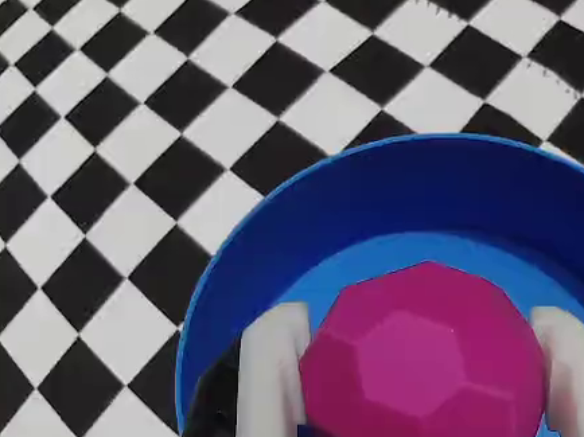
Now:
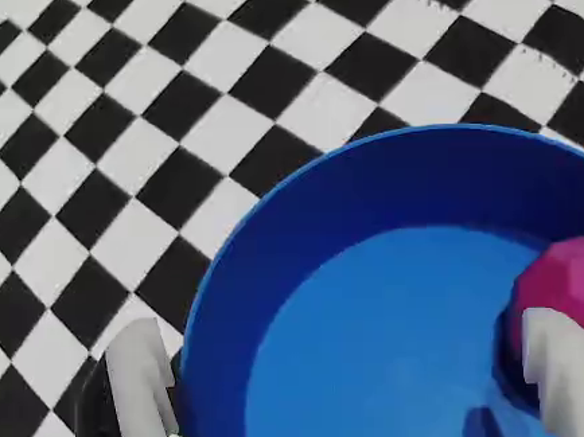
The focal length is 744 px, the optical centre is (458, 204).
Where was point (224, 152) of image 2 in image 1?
[226, 145]
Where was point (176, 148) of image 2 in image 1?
[178, 138]
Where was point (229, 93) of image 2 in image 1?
[233, 86]
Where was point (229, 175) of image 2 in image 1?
[230, 169]
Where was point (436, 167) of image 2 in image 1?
[439, 174]
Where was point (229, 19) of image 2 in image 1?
[237, 13]
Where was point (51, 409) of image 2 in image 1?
[36, 388]
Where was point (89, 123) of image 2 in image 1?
[91, 106]
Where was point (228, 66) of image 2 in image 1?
[234, 60]
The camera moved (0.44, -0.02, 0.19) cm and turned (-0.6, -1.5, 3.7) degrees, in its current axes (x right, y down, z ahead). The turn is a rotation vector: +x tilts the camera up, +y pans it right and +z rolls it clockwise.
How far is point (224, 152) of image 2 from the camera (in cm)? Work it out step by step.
Same point in image 1: (226, 145)
Lens distortion: too large to triangulate
Depth by eye ≈ 19.0 cm
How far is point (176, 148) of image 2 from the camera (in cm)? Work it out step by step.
Same point in image 1: (178, 138)
Lens distortion: too large to triangulate
Depth by eye ≈ 19.1 cm
